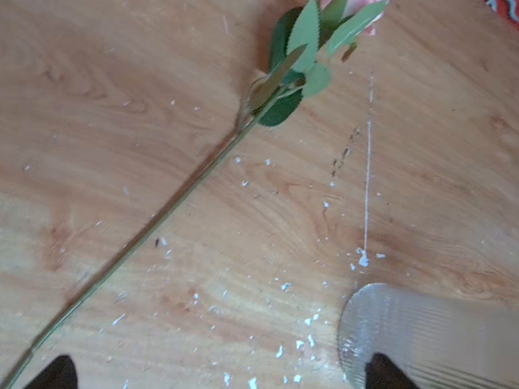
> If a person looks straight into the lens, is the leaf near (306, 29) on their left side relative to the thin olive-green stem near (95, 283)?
yes
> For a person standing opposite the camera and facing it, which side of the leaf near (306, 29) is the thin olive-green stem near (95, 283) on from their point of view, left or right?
right
